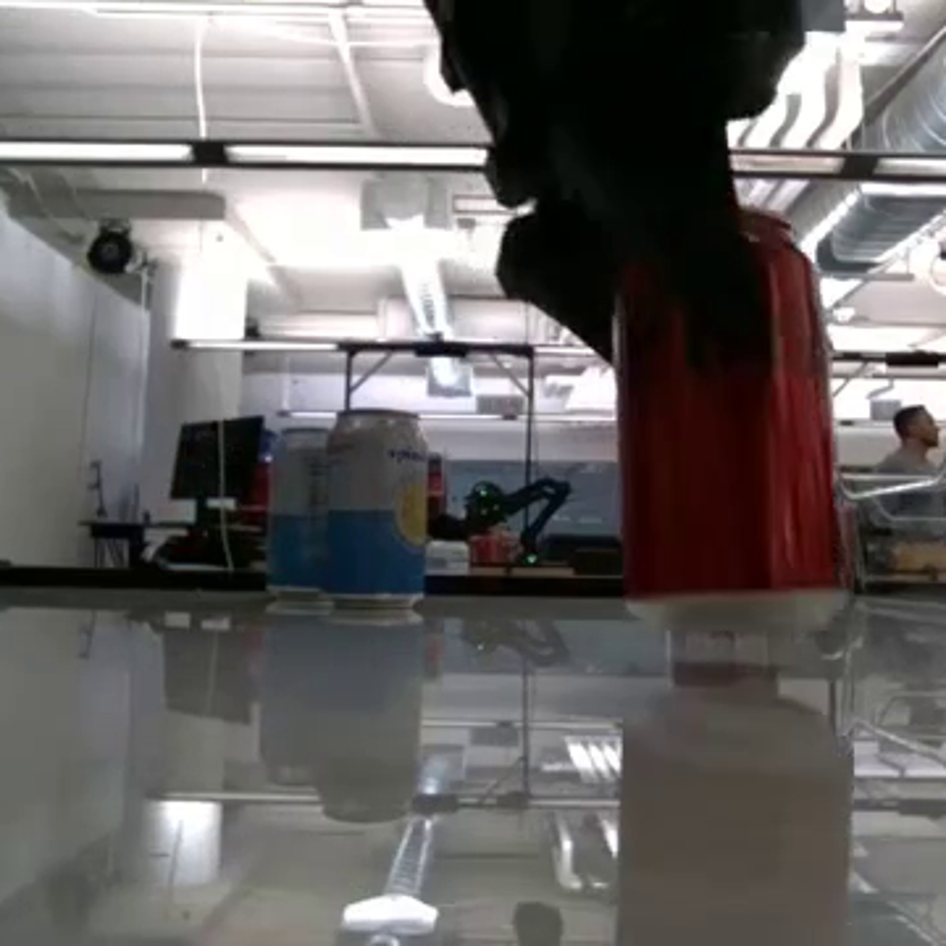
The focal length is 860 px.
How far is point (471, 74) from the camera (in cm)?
28.1
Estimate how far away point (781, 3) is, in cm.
27.2
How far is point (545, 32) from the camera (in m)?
0.201
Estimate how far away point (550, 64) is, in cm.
20.6
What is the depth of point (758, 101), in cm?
31.3
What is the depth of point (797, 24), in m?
0.271
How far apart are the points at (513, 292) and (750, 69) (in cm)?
11.6
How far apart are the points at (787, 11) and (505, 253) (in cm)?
12.5
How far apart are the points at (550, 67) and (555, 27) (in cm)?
1.3
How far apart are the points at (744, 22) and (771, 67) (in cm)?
2.9
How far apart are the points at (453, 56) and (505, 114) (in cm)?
4.3
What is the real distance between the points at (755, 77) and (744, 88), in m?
0.006
